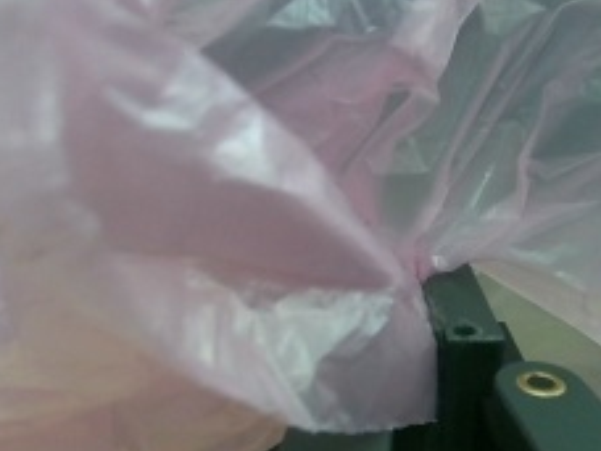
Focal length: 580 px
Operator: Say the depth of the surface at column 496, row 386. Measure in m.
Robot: 0.07
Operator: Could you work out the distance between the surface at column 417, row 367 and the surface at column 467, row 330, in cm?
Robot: 1
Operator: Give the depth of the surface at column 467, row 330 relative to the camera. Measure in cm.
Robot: 8
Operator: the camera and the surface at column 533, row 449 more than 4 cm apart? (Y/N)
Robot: Y
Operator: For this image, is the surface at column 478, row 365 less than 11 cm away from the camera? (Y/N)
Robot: Y
